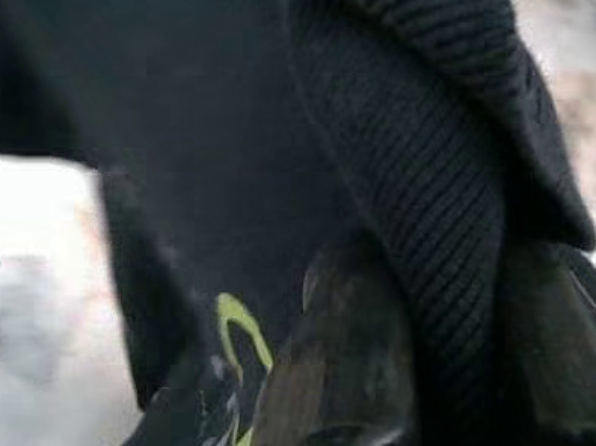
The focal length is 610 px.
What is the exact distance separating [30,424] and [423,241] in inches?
32.16

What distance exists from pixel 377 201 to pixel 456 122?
12mm

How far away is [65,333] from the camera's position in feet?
2.687

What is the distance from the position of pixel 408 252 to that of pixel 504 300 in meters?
0.011

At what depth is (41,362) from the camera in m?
0.799

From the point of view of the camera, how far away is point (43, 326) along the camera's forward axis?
81.8 centimetres

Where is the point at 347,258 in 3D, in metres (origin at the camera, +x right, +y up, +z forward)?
(0.006, -0.004, 0.069)

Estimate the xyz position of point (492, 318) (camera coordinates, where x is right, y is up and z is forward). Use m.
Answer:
(0.021, -0.010, 0.063)

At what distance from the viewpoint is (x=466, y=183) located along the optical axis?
0.066 meters

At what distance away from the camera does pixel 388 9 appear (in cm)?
6.8

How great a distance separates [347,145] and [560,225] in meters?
0.028

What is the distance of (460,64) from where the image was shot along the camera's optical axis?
6.6 cm

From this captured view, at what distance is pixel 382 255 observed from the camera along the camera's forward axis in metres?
0.069

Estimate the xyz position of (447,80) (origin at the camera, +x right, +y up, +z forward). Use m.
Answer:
(0.017, 0.016, 0.067)

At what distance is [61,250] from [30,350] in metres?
0.141

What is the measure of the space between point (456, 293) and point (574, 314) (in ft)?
0.040

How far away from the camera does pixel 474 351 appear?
0.205 ft

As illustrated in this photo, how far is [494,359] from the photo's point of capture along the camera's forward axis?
0.062m
